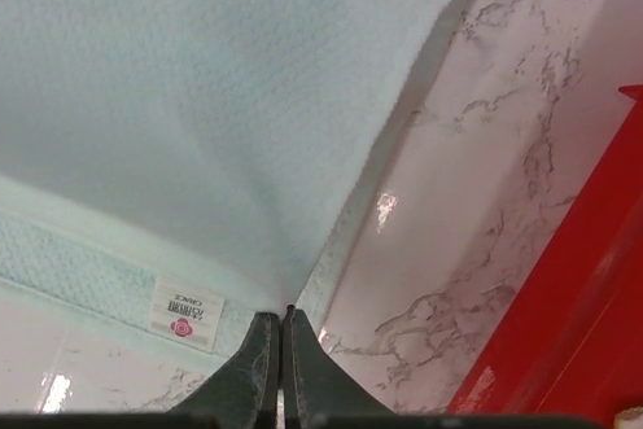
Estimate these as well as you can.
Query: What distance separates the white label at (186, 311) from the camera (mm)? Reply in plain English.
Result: The distance from the camera to the white label at (186, 311) is 222 millimeters.
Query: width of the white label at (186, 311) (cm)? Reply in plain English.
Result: A gripper closing on the white label at (186, 311) needs an opening of about 3.0 centimeters.
